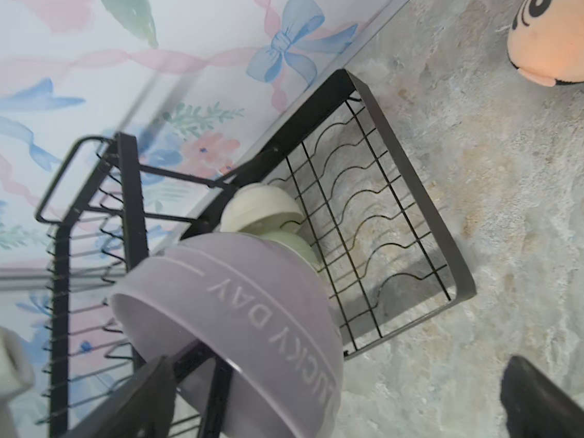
<question>In which direction and by how much should the end effector translate sideways to align with the dish rack located at <392, 269> (millimeters)? A rough figure will do. Write numbers in words.</question>
<answer>fifty-nine millimetres to the right</answer>
